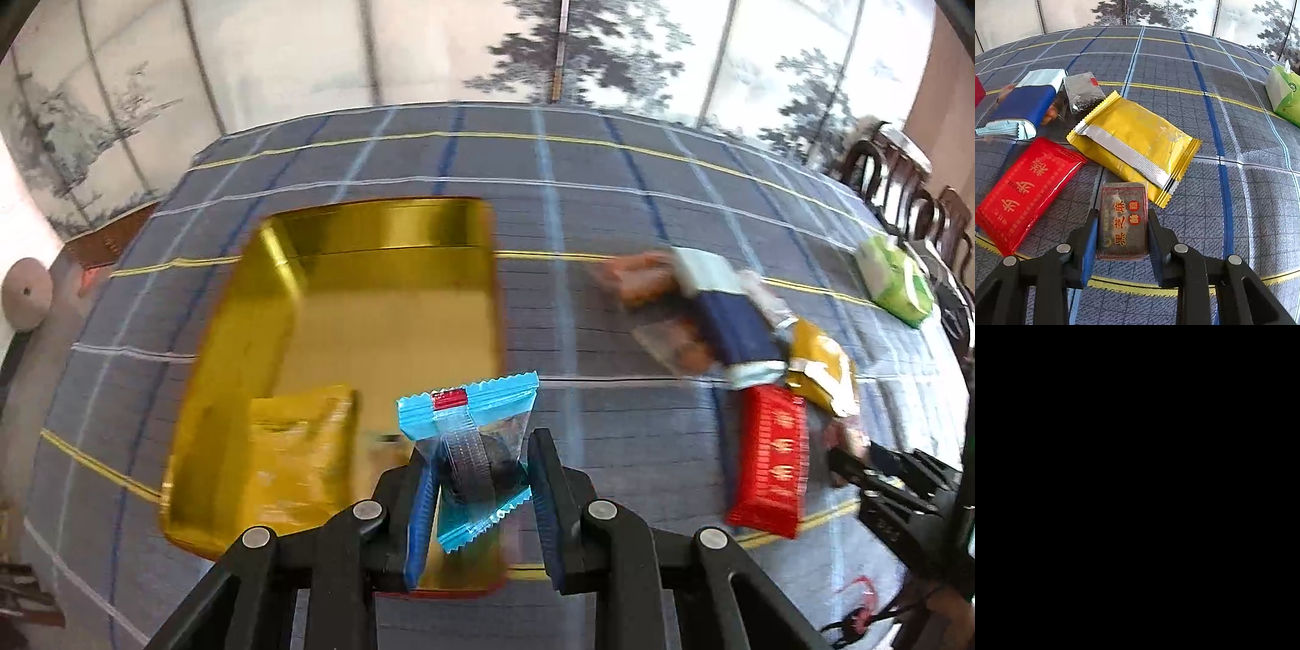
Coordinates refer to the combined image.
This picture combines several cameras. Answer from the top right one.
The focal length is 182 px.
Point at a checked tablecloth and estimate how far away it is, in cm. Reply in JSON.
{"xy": [1257, 198], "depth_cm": 12.5}
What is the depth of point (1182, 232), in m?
0.118
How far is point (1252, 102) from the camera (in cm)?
20.1
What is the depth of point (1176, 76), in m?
0.227
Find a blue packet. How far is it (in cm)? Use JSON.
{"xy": [1024, 107], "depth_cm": 14.1}
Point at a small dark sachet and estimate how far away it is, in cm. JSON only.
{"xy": [1083, 95], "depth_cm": 16.4}
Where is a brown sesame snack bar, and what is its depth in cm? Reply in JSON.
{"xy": [1123, 219], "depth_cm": 10.5}
